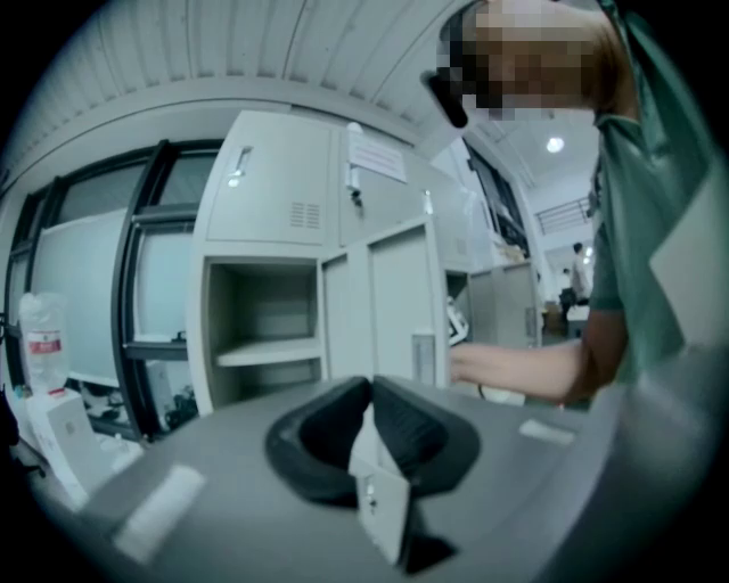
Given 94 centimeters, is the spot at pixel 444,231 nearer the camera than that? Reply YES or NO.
YES.

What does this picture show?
A fisheye view from a gripper shows a person in a green shirt reaching toward pale metal lockers, with dark-framed windows and a water dispenser to the left.

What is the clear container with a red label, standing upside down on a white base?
It is a water dispenser bottle.

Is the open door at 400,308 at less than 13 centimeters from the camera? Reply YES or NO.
NO.

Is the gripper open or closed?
The gripper is closed on a thin, pale object.

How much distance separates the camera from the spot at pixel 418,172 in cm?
Approximately 54.9 centimeters.

